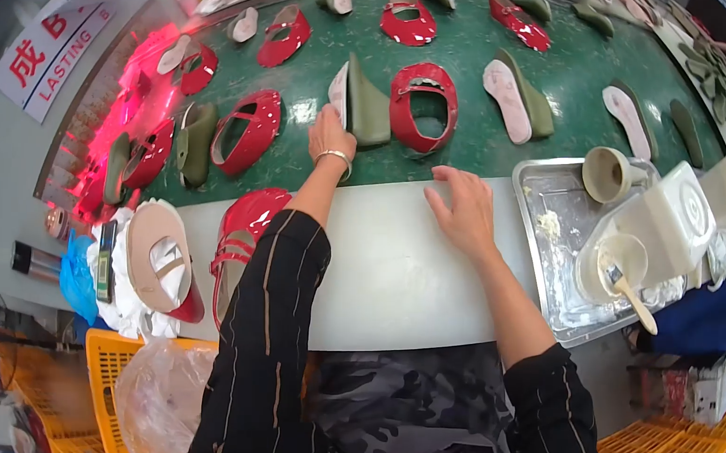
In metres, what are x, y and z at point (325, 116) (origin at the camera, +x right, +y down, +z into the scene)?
(-0.061, -0.177, 0.441)

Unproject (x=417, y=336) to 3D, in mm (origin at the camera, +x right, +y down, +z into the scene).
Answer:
(76, 153, 379)

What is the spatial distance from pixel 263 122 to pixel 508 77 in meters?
0.512

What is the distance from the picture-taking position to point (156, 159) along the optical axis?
1.979ft

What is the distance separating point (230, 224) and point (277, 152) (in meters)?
0.200

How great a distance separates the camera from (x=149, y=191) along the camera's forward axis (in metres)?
0.614

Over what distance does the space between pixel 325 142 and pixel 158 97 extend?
0.821 meters

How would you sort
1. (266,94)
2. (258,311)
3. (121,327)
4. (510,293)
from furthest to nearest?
(266,94), (121,327), (510,293), (258,311)

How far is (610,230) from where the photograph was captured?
12.82 inches

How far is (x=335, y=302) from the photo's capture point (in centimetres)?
37.4

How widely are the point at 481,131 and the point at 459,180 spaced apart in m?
0.221

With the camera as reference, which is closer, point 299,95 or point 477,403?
point 477,403

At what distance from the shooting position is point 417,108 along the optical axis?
21.90 inches

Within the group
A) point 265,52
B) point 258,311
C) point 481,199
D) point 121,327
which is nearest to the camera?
point 258,311

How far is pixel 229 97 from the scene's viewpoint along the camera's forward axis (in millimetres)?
649

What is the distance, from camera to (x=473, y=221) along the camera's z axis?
352 millimetres

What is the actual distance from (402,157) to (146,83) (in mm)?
1054

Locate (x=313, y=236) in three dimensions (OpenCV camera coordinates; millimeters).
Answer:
(-55, 11, 323)

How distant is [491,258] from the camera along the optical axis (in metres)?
0.336

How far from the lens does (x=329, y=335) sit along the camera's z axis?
36.7 cm

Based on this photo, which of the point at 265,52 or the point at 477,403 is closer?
the point at 477,403

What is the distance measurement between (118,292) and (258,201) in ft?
1.162

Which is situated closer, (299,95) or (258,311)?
(258,311)
